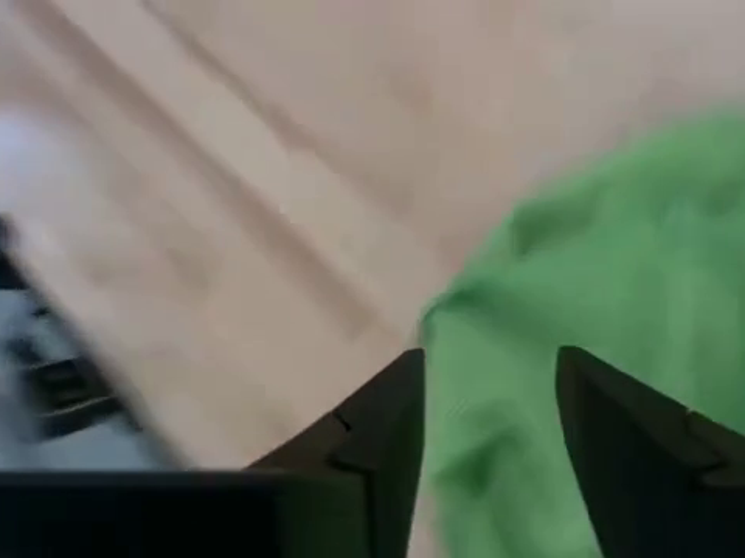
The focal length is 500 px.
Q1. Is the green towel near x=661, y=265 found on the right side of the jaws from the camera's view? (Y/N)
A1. Y

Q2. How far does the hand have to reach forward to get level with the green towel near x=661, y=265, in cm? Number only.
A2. 9.2

